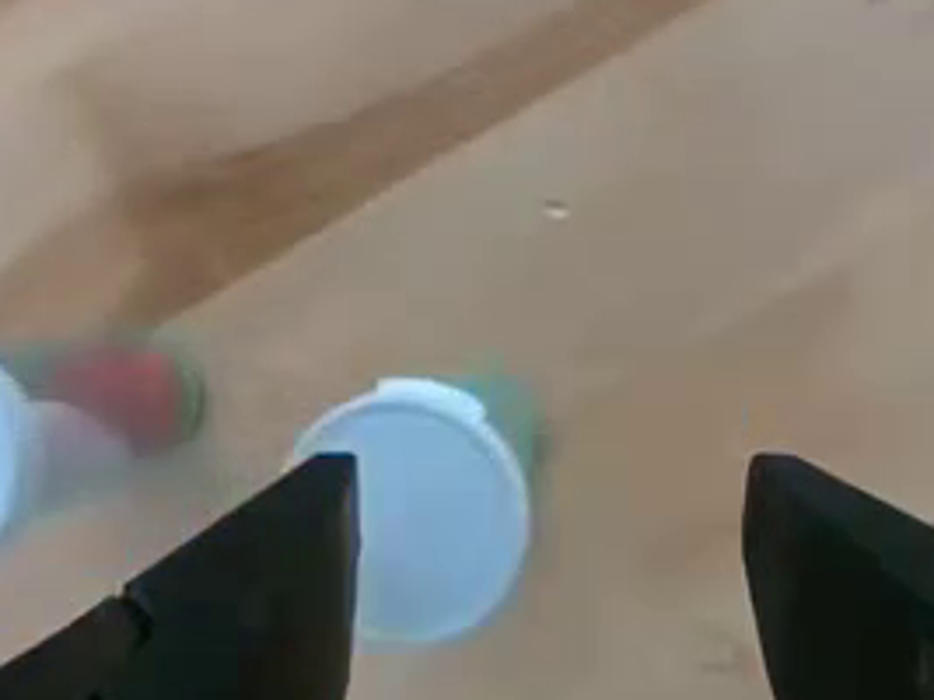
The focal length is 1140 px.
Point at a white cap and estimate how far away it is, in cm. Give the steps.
Location: (442, 495)
Edge pixels: (379, 382), (470, 628)
Span in pixels = sqrt((470 - 379)^2 + (628 - 382)^2) = 262 px
True span: about 2.5 cm
Distance from the camera = focal length * true span / span in pixels = 1140 * 2.5 / 262 = 10.9 cm
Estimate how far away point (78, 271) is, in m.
0.174
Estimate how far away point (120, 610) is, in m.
0.072
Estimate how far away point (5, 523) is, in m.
0.117
